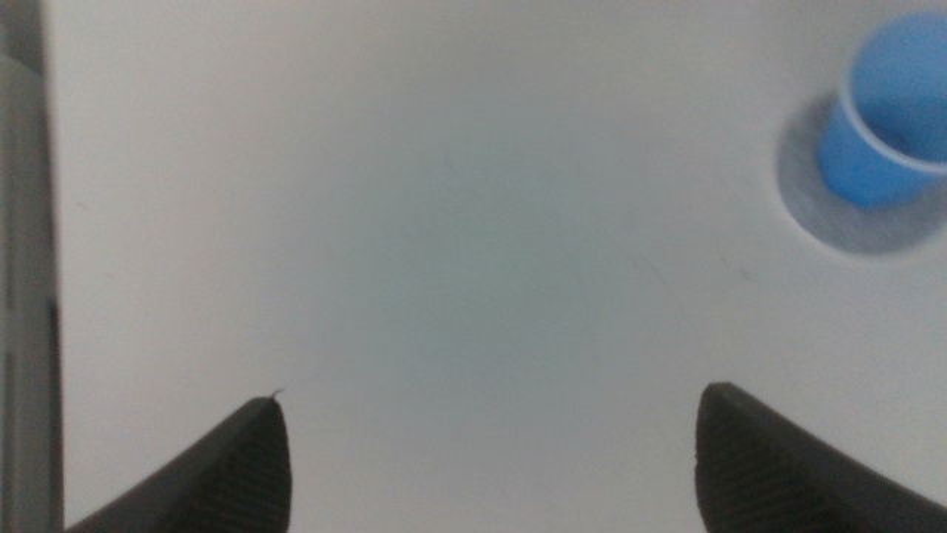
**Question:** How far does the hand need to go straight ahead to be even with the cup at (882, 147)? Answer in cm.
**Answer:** roughly 17 cm

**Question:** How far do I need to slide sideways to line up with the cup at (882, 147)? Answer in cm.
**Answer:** 16 cm right

